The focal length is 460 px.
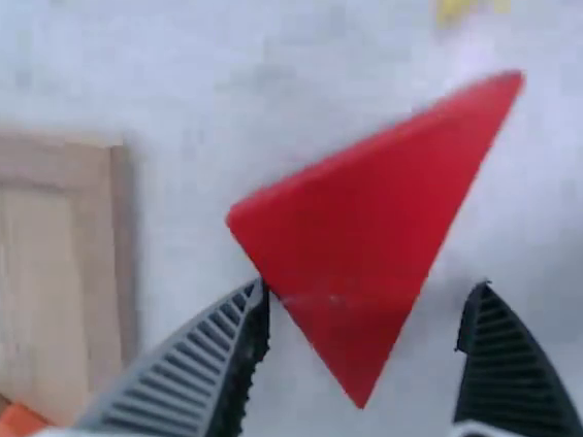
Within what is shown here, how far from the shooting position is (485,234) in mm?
114

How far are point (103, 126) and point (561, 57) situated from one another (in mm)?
100

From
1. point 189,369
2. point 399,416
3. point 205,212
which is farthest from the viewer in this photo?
point 399,416

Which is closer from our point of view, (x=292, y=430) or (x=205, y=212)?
(x=205, y=212)

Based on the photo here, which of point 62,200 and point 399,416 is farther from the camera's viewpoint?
point 399,416

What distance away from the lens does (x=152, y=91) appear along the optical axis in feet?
0.336

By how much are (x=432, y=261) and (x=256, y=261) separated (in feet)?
0.138

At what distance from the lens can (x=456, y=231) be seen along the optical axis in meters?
0.114

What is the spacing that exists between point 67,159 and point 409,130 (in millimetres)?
75

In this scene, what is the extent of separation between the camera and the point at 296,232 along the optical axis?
0.108 m

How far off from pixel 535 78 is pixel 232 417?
9.4 centimetres

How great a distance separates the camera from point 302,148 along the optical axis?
107mm

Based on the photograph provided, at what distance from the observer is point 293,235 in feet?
0.357

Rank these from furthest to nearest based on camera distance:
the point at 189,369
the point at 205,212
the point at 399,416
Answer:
the point at 399,416 > the point at 205,212 > the point at 189,369

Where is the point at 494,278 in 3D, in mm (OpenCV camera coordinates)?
(52, 15, 119)

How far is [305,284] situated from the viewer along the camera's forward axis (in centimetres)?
11.5

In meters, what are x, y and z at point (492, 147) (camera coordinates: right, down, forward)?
(0.046, -0.016, 0.105)

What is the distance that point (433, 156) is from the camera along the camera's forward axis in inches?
3.90

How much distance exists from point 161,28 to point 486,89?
0.068 meters

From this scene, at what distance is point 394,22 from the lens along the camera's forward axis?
9.5 cm

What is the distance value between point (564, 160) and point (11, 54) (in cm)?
12.4

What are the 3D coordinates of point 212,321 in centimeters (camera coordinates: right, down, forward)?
(-1.8, 2.3, 10.5)

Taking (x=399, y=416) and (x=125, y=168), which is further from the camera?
(x=399, y=416)
